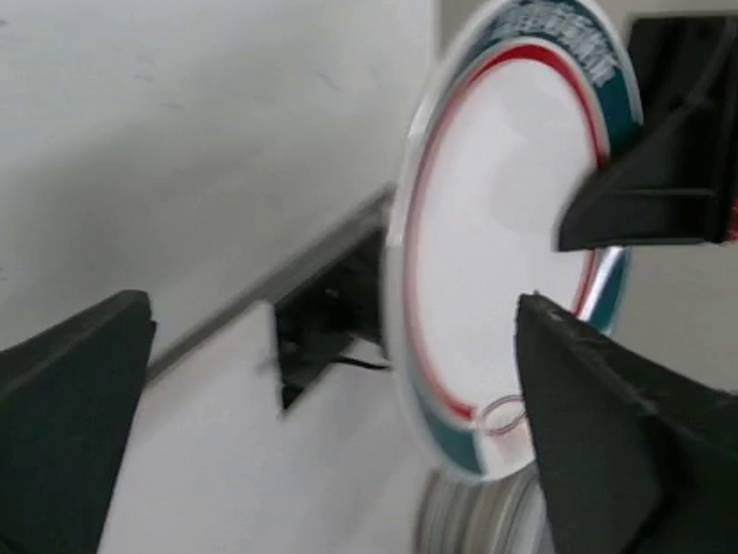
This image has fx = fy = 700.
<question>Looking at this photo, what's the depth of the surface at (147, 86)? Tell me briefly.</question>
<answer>0.422 m or so.</answer>
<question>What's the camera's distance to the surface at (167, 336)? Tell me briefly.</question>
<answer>0.489 m.</answer>
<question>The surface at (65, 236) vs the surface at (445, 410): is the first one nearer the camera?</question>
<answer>No.</answer>
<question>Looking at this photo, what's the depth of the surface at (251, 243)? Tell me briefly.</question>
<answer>Its depth is about 0.549 m.</answer>
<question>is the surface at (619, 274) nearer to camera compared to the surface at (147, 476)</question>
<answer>Yes.</answer>
